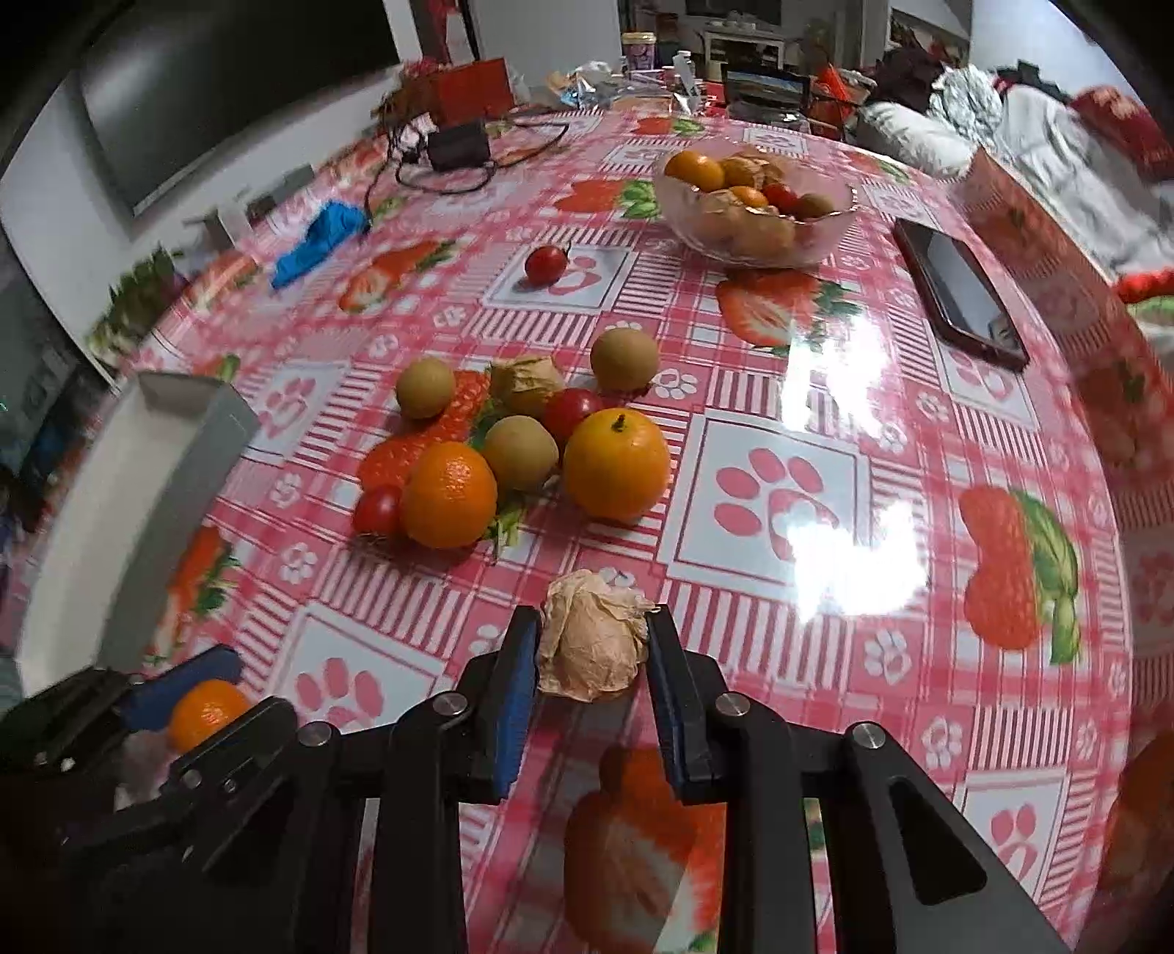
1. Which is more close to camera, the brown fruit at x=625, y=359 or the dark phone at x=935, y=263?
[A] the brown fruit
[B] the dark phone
A
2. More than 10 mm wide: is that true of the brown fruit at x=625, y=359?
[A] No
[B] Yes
B
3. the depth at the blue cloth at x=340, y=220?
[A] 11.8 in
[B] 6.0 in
A
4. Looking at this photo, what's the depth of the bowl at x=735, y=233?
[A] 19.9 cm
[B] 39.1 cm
A
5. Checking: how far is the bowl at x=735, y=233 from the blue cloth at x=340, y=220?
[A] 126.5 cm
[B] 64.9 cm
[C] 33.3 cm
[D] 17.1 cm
C
